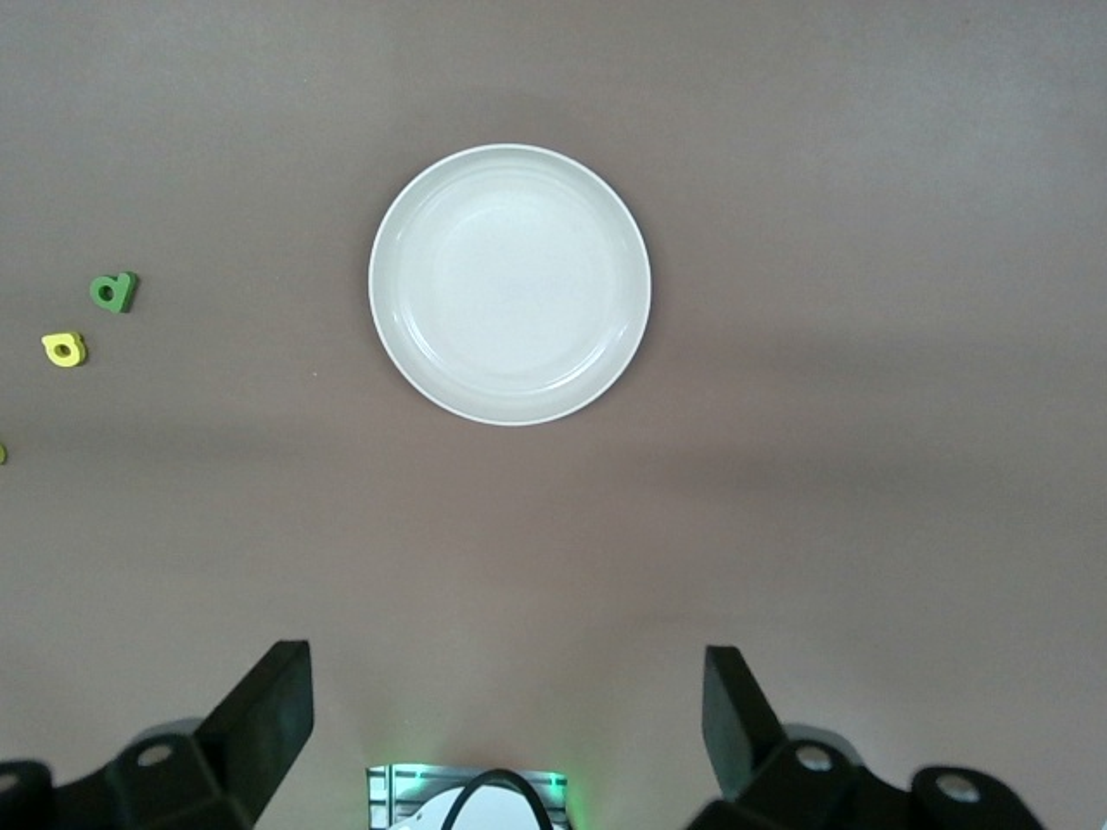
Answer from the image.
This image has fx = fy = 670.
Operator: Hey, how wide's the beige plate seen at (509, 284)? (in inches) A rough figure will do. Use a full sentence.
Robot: The estimated width of the beige plate seen at (509, 284) is 8 in.
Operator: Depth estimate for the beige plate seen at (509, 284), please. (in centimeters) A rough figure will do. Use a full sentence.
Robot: The estimated depth of the beige plate seen at (509, 284) from the camera is 49 cm.
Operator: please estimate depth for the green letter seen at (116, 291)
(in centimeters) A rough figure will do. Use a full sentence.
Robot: In camera coordinates, the green letter seen at (116, 291) has a depth of 48 cm.
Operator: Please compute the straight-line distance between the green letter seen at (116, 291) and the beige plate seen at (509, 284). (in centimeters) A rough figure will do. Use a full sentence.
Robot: Taking depth into account, the green letter seen at (116, 291) and the beige plate seen at (509, 284) are 29 cm apart.
